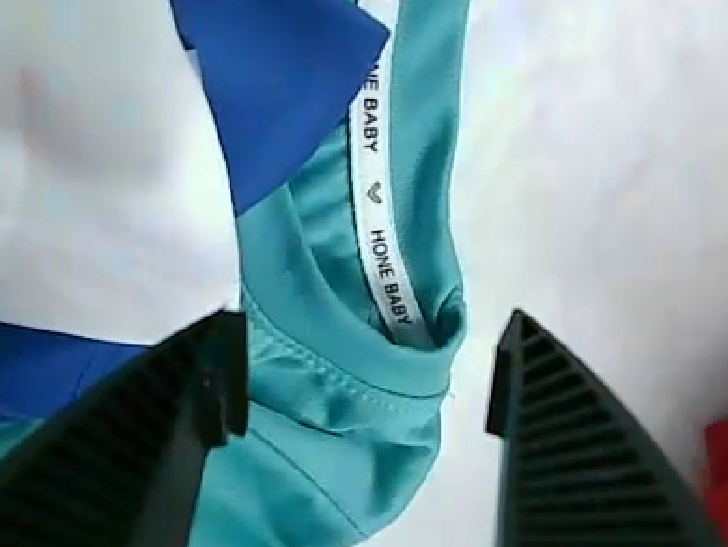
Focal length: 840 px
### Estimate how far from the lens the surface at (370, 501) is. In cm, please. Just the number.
23.1

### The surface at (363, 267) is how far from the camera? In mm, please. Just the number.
212

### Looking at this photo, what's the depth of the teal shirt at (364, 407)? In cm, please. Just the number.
22.1

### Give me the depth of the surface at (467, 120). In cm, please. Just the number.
20.4

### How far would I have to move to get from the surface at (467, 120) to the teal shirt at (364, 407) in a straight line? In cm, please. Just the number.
7.8

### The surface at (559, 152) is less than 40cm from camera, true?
yep

